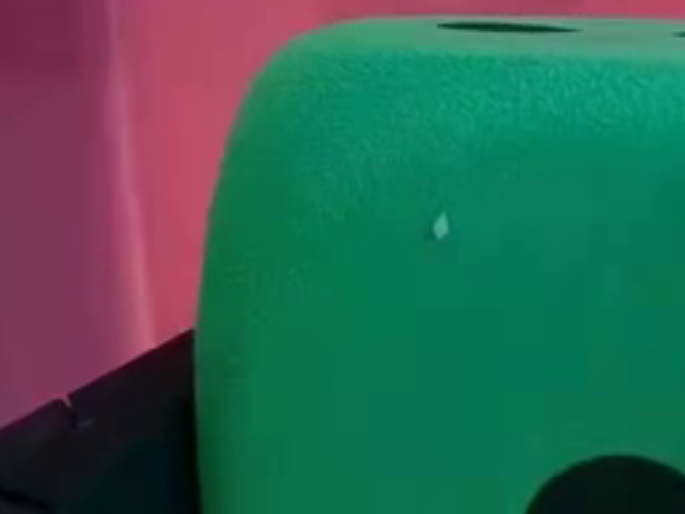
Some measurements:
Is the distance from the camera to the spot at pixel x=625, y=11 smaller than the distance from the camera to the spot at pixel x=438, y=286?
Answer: No.
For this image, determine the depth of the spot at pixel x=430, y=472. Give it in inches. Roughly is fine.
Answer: 3 inches.
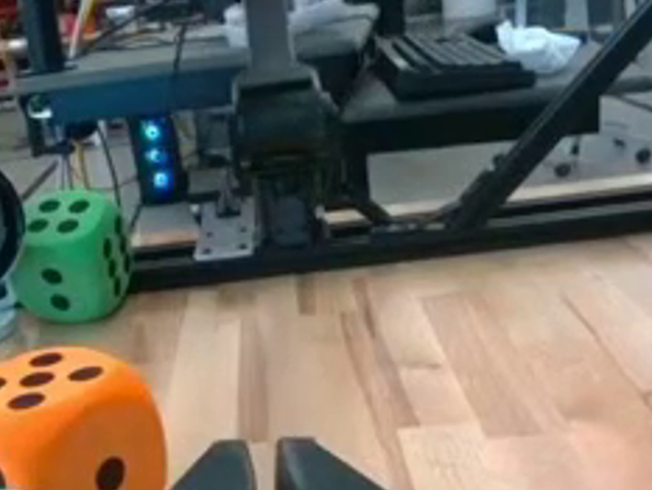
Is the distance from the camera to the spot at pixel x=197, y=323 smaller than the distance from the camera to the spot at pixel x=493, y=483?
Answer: No.
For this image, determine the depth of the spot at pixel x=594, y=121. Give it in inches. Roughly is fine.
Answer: 32 inches.
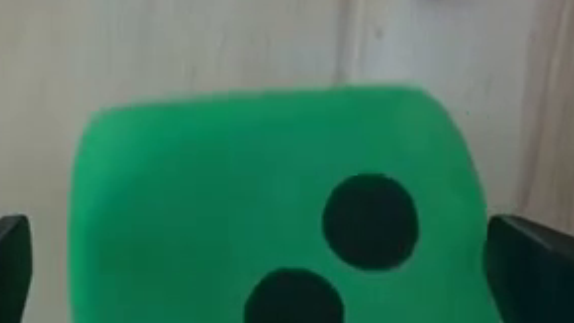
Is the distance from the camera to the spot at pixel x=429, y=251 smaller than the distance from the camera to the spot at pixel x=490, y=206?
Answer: Yes.
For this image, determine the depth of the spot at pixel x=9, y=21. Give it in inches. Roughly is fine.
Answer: 7 inches.
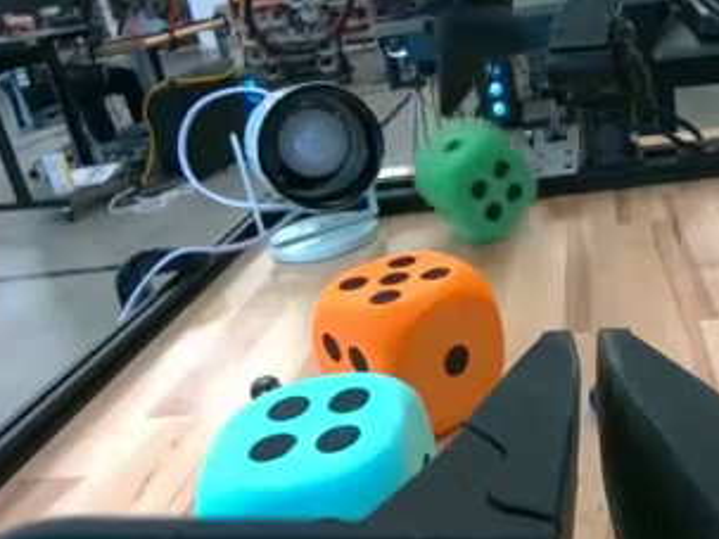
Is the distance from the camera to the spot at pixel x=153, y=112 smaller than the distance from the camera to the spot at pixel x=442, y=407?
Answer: No.
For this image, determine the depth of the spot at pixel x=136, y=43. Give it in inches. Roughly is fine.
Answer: 181 inches.
